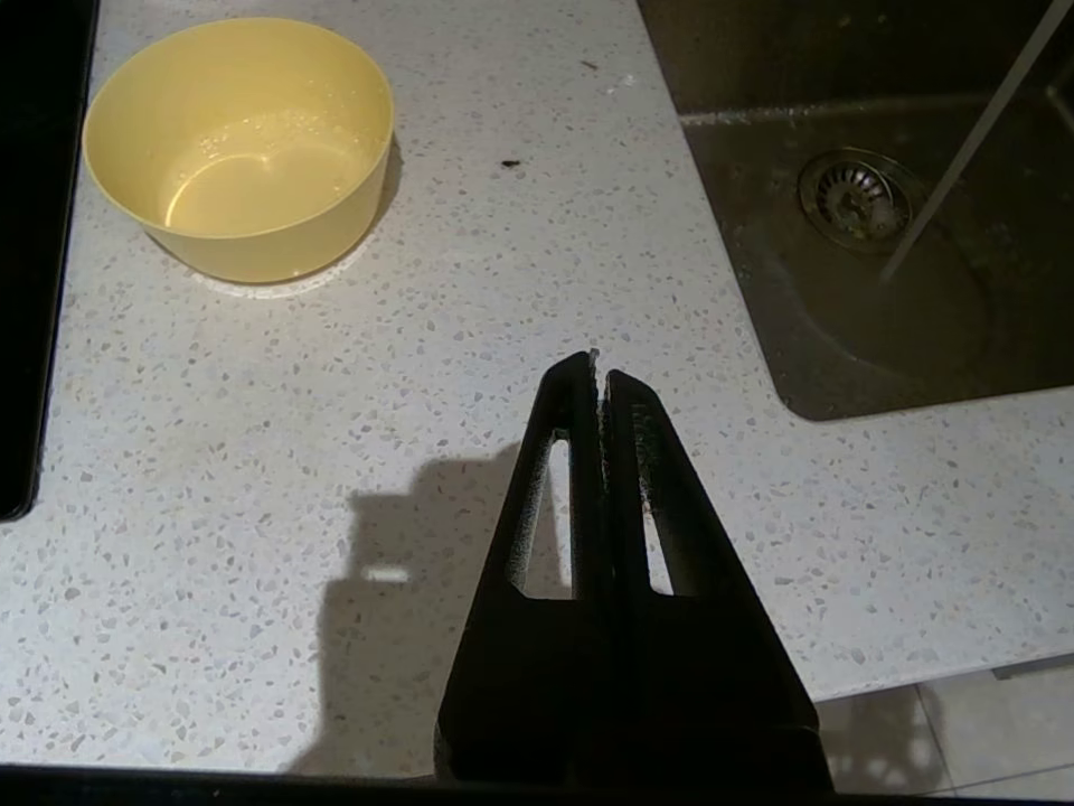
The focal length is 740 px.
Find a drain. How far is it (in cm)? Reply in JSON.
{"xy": [860, 194], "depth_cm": 63.9}
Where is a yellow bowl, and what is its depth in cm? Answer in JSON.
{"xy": [238, 124], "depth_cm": 34.7}
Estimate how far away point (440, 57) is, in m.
0.382
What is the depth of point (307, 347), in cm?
30.8
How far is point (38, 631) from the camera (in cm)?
25.3
